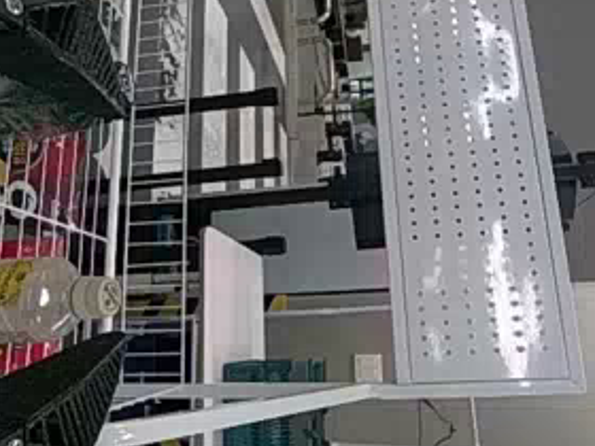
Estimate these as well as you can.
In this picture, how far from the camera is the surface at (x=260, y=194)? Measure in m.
1.50 m
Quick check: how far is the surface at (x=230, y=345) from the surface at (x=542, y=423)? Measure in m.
1.40 m
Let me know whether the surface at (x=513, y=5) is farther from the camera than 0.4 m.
yes
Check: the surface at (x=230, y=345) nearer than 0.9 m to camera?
no
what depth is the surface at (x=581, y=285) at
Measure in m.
1.94 m
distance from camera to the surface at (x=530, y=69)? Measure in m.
0.54 m
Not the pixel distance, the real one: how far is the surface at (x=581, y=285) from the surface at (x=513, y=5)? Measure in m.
1.75 m
